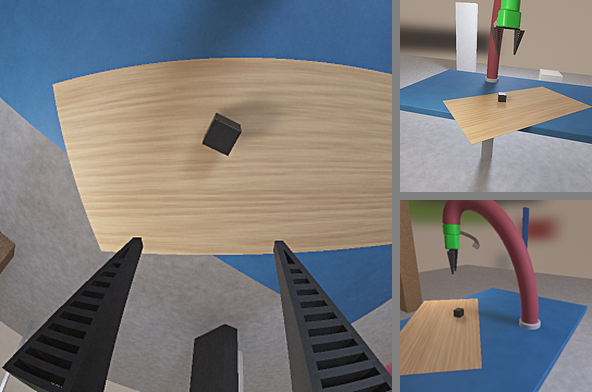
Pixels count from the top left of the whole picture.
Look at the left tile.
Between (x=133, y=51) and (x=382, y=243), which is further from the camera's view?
(x=382, y=243)

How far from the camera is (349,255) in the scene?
0.41 m

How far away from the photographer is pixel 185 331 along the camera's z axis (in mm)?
1826

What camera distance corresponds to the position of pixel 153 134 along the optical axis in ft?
1.08

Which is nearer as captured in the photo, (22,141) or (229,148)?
(229,148)

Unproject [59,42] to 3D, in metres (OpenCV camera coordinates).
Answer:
(-0.203, -0.218, 0.268)

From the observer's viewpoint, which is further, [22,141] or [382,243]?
[22,141]

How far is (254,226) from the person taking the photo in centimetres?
39.0

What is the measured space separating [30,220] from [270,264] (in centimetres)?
155.1

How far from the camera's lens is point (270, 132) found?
1.013ft

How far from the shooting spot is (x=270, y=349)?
6.355 ft

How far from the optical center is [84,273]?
61.44 inches

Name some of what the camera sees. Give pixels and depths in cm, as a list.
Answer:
- cube [222, 134]: 28.3 cm

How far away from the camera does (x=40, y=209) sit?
130.8cm

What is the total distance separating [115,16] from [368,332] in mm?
2865

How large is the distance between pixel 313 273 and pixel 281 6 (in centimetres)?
46.8

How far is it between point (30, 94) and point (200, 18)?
0.939ft

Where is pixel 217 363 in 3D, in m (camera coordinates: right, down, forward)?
(0.121, 1.187, 1.460)
